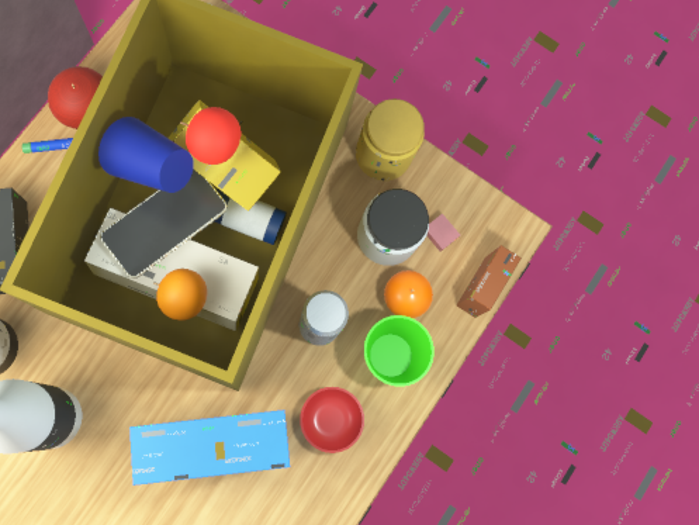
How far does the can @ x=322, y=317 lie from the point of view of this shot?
105.9 centimetres.
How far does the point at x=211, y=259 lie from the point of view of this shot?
111.8 centimetres.
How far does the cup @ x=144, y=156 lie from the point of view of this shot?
100.4 centimetres.
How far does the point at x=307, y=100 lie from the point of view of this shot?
117.5 centimetres.
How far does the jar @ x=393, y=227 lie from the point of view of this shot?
111.0 centimetres.
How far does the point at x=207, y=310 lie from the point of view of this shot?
110.3 centimetres.
